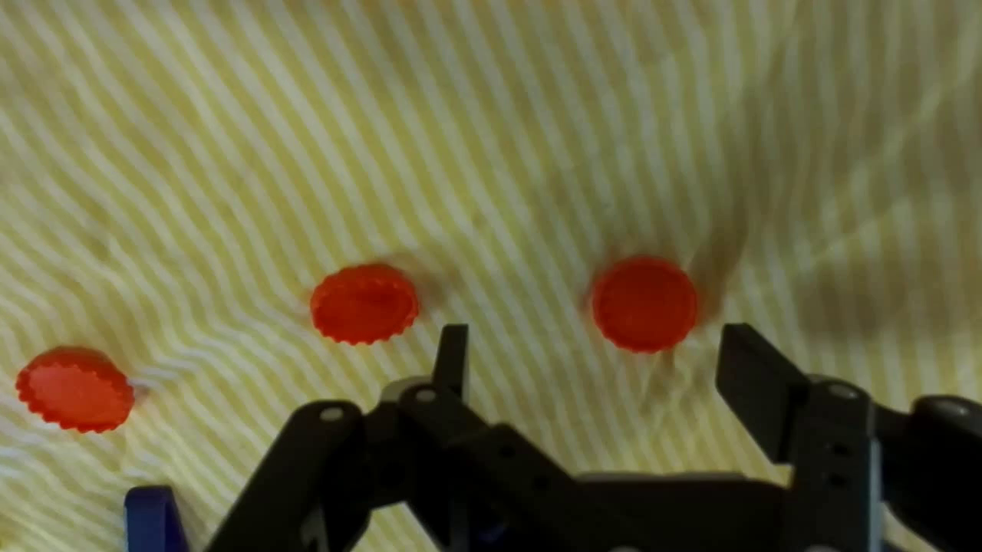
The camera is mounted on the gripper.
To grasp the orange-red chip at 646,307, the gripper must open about 3.1 centimeters.
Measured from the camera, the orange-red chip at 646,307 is 16.7 centimeters away.
